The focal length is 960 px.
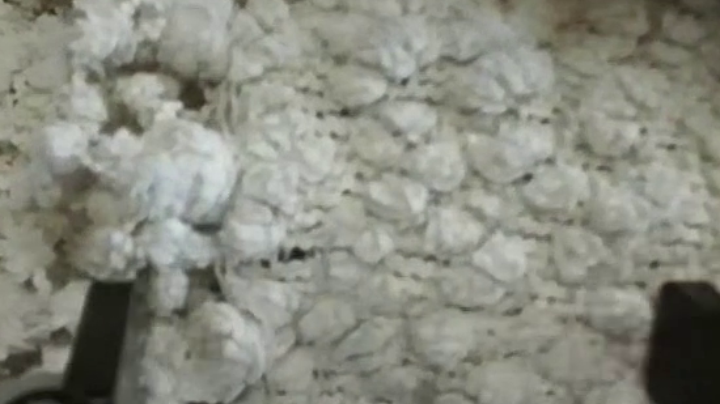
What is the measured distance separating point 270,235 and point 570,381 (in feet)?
0.189

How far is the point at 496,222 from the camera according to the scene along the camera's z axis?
171 millimetres

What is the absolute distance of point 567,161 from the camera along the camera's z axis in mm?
175

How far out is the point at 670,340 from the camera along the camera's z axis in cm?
16.2

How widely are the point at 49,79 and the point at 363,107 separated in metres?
0.077

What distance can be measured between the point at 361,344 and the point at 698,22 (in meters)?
0.090

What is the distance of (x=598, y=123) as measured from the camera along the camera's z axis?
0.177 metres

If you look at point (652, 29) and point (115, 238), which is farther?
point (652, 29)

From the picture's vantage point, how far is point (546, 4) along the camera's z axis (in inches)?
7.77

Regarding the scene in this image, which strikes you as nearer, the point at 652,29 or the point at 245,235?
the point at 245,235

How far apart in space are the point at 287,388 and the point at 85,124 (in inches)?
2.37

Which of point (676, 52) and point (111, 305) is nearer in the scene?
point (111, 305)

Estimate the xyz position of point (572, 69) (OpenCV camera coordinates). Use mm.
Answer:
(38, -24, 185)

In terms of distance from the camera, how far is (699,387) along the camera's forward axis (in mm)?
153

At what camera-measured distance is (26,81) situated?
0.679 ft

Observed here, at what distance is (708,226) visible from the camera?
0.176m

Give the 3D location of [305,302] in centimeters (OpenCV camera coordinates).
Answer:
(-1.0, 1.8, 16.9)

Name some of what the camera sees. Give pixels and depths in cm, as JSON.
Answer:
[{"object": "white blanket", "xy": [420, 164], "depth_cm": 17.0}]
